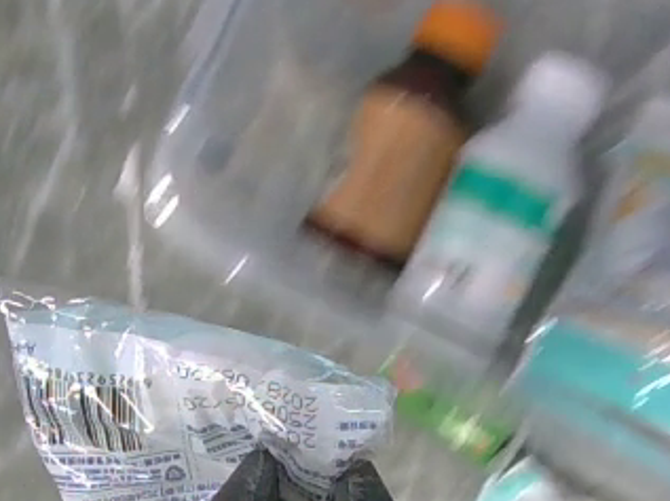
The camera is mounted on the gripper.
The white bottle at x=514, y=184 measures 4.1 cm across.
End to end, the white bottle at x=514, y=184 spans about 10.5 cm.
In reality, the brown bottle at x=406, y=138 is 3.9 cm wide.
Along its longest axis, the brown bottle at x=406, y=138 measures 9.8 cm.
The estimated width of the cap at x=459, y=30 is 2.8 cm.
